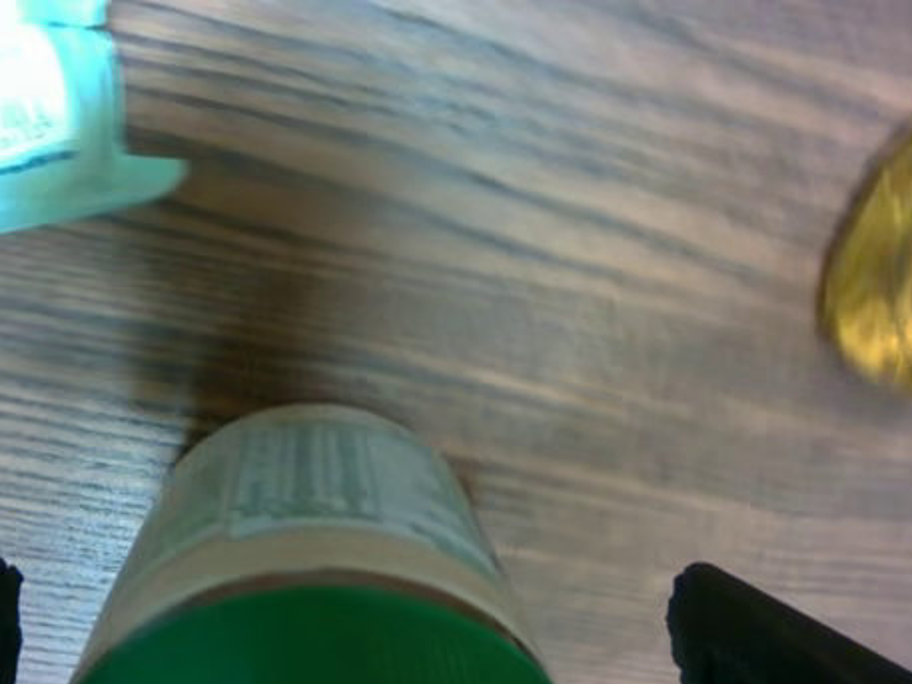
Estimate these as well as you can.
Prompt: What distance is the ribbed green lid from the camera at, in millimeters? Return JSON.
Response: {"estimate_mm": 64}

Prompt: How far to the left or right of where the gripper is pointing is the ribbed green lid, in millimeters? Return JSON. Use signs: + is right.
Response: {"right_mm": -5}

Prompt: How far across, left or right, is the green-lidded jar at (312, 599) from the jaws, in millimeters? Return JSON. Use signs: + is right.
Response: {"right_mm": -5}

